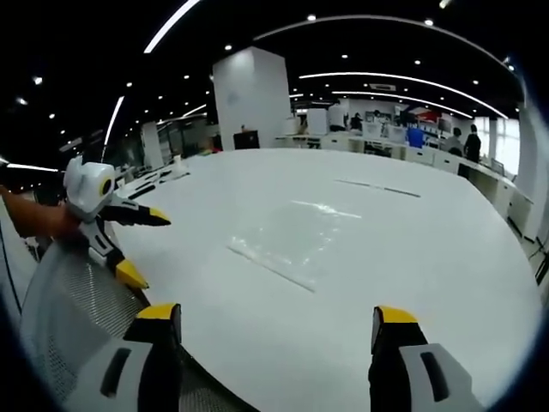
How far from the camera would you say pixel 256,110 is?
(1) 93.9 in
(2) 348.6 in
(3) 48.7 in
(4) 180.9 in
(1)
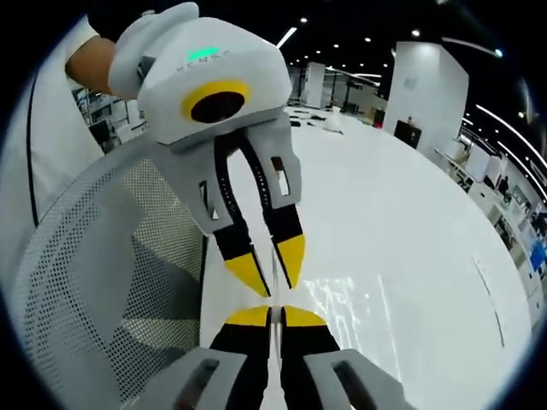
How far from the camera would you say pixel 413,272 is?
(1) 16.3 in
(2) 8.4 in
(2)
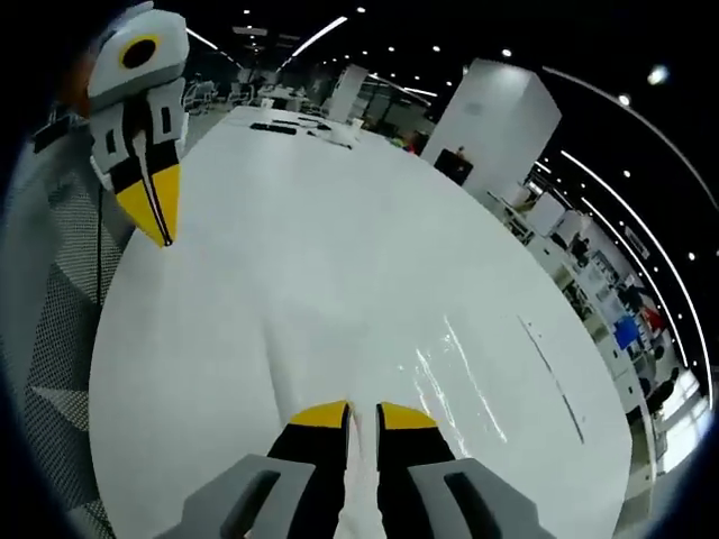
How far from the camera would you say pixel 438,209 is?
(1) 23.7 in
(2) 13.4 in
(1)
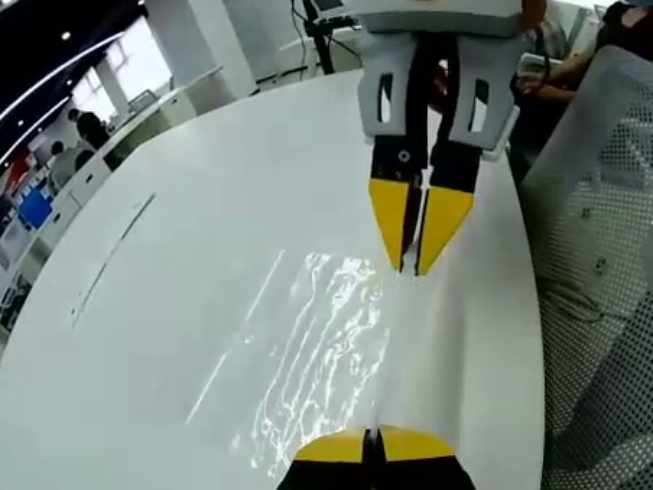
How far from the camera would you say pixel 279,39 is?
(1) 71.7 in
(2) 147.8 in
(2)
